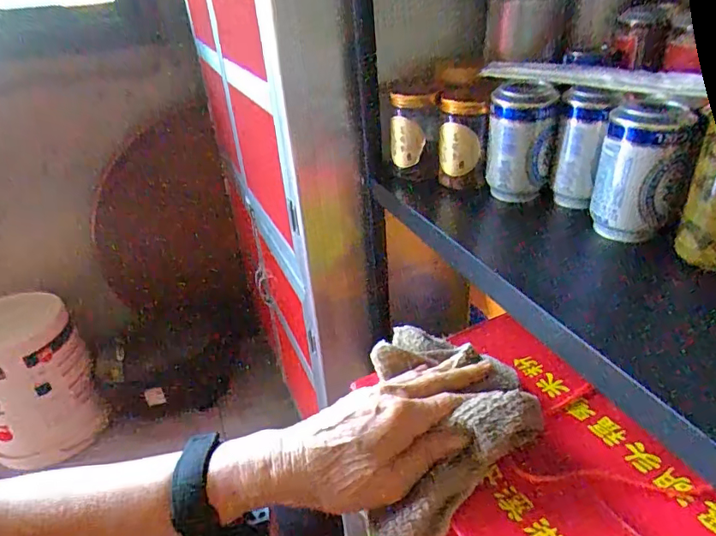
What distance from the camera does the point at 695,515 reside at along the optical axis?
308mm

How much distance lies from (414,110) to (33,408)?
1.160 m

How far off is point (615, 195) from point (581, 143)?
7.2 centimetres

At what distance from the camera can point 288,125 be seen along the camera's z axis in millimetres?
712

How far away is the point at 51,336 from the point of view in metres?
1.168

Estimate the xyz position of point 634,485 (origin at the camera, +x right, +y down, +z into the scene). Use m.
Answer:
(0.184, 0.145, 0.328)

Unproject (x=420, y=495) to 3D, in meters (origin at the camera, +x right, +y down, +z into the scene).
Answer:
(0.040, 0.146, 0.318)

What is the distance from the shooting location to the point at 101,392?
49.61 inches

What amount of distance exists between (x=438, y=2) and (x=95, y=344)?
110.8cm

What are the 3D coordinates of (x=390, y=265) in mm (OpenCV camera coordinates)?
(50, -3, 739)

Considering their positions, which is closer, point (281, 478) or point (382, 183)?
point (281, 478)

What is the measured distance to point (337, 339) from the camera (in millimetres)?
828

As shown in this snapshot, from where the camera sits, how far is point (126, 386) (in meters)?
1.255

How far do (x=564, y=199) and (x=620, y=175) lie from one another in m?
0.084

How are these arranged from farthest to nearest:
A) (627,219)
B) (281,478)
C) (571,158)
(571,158)
(627,219)
(281,478)

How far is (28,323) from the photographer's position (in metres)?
1.150

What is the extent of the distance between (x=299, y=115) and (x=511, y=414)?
0.501 meters

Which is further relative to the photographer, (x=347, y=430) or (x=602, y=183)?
(x=602, y=183)

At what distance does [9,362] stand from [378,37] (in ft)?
3.586

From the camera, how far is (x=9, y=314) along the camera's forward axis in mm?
1132

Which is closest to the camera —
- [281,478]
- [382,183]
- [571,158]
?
[281,478]

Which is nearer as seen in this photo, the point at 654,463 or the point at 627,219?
the point at 654,463

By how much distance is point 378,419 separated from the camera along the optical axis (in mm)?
331
